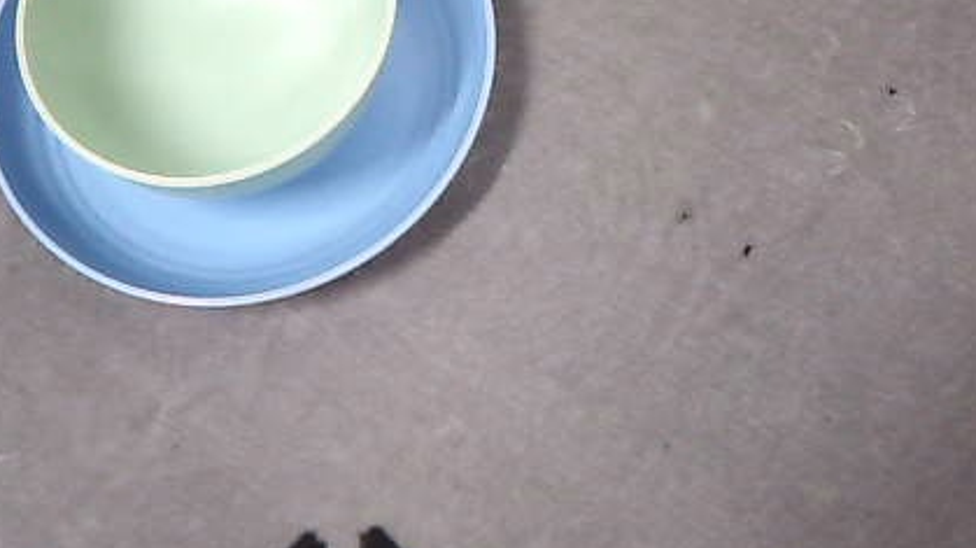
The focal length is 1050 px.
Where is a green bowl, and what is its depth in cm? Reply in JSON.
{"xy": [203, 26], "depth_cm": 43.8}
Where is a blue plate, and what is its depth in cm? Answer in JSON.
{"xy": [161, 246], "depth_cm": 41.8}
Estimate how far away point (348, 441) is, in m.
0.39
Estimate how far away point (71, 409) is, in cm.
41.3
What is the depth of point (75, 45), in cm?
40.9
